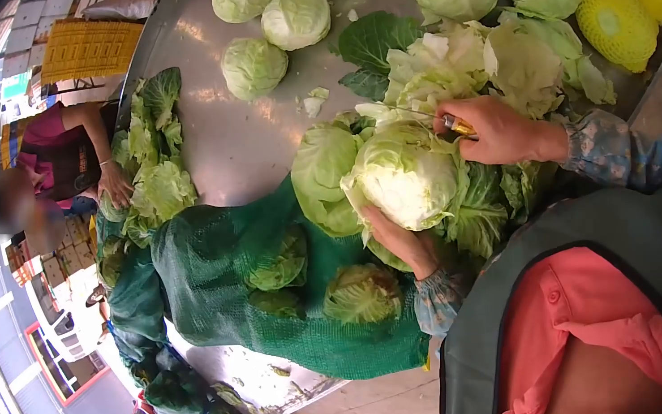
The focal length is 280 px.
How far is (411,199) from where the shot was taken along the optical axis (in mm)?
339

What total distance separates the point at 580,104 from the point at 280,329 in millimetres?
650

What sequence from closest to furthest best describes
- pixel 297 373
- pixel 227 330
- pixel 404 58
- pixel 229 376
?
pixel 404 58
pixel 227 330
pixel 297 373
pixel 229 376

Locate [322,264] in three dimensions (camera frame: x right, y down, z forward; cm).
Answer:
(-2.0, 13.3, 62.9)

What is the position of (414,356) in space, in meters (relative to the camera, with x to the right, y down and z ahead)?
(0.150, 0.271, 0.434)

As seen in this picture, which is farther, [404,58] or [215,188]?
[215,188]

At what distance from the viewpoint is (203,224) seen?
0.46 metres

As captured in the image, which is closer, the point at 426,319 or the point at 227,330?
the point at 426,319

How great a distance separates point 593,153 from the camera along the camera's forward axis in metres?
0.18

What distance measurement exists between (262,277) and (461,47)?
0.52 metres

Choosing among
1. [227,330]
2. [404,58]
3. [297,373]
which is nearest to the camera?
[404,58]

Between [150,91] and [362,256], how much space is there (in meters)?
0.86

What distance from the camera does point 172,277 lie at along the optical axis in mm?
502

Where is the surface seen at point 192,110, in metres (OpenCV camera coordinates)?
(-0.406, -0.289, 0.703)

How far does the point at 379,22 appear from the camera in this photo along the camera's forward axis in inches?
14.75

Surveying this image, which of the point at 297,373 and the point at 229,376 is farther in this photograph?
the point at 229,376

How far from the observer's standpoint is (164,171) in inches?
29.58

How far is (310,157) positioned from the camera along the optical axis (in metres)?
0.45

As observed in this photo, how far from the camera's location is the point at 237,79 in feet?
1.53

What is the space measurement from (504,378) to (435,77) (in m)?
0.35

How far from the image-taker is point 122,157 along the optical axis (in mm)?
926

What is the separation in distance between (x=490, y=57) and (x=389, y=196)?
0.22 m

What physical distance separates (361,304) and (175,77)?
0.82 m
